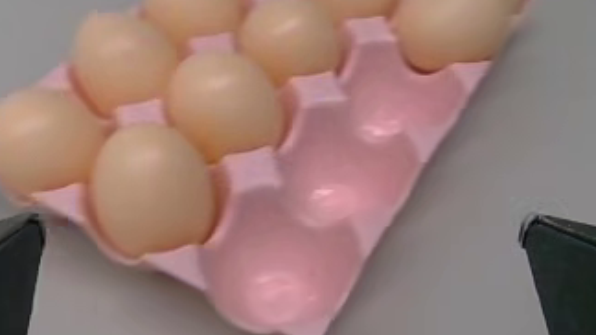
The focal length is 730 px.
- How wide does the hand have to open to take the egg at pixel <151, 188>?
- 3.7 cm wide.
